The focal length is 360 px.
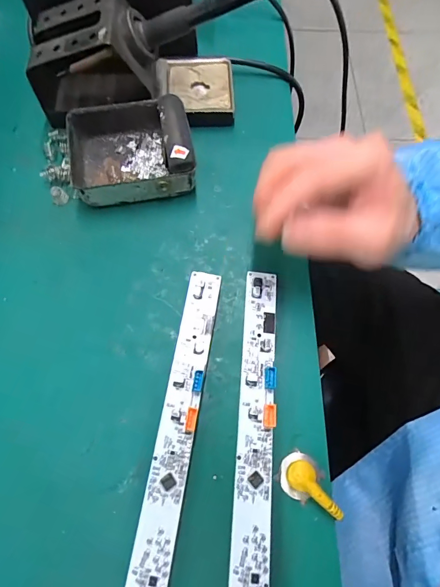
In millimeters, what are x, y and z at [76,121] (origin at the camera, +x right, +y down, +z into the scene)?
(-117, -140, 294)

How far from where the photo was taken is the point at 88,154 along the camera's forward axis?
30.5 cm

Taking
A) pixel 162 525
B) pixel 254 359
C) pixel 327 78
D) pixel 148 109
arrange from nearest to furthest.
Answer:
pixel 162 525 < pixel 254 359 < pixel 148 109 < pixel 327 78

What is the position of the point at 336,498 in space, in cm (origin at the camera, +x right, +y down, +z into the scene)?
(13.0, 22.8, 40.2)

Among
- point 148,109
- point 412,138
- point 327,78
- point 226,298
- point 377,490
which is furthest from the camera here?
point 412,138

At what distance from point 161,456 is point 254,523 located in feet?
0.21

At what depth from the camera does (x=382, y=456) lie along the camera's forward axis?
38.8 centimetres

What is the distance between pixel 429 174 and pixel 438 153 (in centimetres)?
1.9

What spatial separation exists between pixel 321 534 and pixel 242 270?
0.17 meters

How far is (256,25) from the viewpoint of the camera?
37.1 cm

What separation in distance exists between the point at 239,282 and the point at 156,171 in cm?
11.9

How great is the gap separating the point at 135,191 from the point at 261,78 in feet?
0.58

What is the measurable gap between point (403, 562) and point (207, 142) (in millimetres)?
412

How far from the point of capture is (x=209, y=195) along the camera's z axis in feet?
0.97

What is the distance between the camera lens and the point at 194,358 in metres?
0.23

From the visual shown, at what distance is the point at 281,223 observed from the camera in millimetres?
199

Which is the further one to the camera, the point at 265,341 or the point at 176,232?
the point at 176,232

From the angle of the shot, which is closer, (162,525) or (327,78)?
(162,525)

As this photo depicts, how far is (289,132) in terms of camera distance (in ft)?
1.08

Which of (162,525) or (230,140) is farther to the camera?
(230,140)

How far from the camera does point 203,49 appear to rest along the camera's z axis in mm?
379

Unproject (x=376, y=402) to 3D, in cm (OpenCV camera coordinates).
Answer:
(21.3, 14.8, 49.1)

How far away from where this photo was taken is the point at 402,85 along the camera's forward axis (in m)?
1.36
